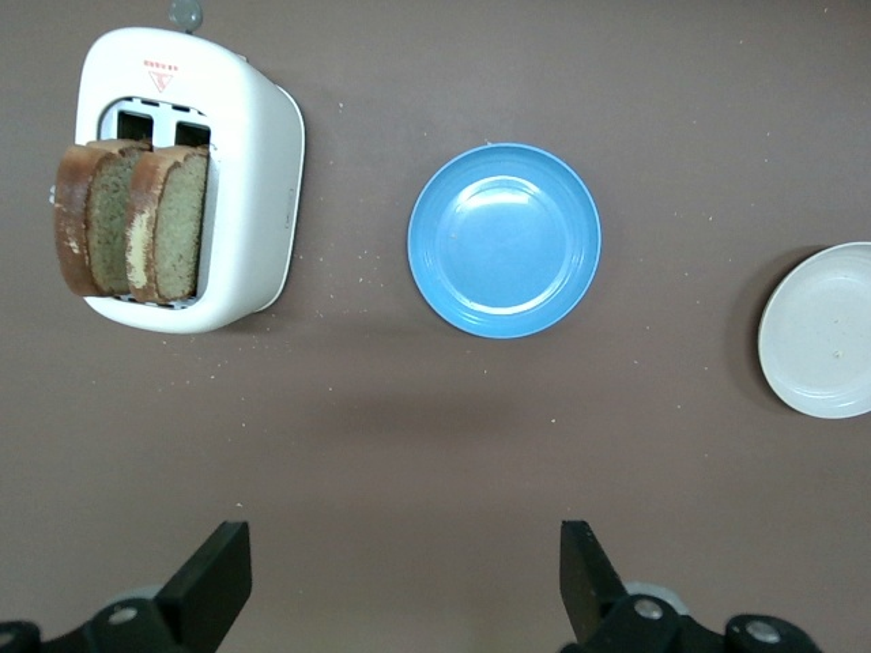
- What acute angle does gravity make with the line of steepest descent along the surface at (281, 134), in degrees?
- 2 deg
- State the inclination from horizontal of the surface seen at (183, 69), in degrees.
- 4 deg
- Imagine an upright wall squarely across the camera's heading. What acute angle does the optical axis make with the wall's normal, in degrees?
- 78 deg
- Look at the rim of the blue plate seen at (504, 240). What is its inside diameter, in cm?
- 18.6cm
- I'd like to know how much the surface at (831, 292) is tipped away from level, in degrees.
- 1 deg
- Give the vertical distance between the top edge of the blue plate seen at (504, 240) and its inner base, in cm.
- 1.8cm
